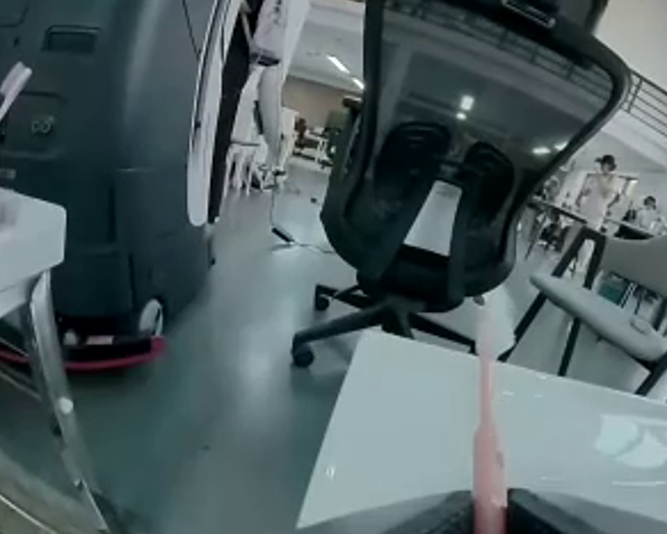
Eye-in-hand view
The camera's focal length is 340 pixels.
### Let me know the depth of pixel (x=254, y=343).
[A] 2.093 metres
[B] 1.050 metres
B

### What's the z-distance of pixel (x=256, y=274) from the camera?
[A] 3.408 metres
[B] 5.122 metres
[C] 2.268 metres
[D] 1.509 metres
D

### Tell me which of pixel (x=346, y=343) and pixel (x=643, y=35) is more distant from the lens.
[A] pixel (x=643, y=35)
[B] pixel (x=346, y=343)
A

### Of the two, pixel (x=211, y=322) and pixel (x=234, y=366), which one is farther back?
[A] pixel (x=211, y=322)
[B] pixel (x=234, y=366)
A

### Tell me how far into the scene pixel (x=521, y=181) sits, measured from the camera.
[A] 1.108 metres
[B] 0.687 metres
B

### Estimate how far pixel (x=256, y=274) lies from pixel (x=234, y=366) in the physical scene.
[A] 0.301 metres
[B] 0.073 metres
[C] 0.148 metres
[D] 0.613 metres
D

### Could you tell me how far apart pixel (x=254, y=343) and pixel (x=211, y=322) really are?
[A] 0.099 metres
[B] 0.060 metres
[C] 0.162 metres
C

